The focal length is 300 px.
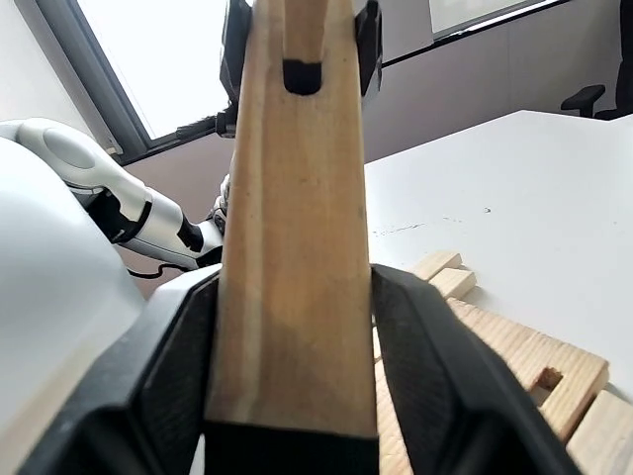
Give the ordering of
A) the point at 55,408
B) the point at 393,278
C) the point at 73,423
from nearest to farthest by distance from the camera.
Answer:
the point at 73,423, the point at 393,278, the point at 55,408

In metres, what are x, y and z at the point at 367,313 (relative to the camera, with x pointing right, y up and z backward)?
(0.016, -0.017, -0.085)

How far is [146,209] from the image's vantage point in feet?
1.084

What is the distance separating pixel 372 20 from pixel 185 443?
0.527ft

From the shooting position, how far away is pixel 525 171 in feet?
1.777

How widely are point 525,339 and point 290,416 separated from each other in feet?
0.880

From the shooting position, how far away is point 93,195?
0.285 m

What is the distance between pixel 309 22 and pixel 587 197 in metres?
0.512

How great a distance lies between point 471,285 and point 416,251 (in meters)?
0.108

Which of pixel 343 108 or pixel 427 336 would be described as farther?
pixel 343 108

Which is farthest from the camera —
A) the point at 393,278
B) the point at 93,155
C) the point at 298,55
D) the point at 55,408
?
the point at 93,155

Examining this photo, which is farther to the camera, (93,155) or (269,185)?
(93,155)

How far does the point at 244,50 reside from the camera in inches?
4.97

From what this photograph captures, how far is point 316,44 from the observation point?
10.6 centimetres

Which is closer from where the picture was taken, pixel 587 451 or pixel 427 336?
pixel 427 336

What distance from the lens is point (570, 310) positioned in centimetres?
29.2

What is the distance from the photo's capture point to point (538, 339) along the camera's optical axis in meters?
0.257

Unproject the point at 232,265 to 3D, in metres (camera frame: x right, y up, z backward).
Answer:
(-0.023, -0.003, -0.088)

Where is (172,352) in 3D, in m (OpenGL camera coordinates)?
(-0.028, -0.020, -0.060)

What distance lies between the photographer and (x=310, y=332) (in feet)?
0.268

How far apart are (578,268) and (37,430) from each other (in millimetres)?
481

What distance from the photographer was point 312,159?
0.100 m
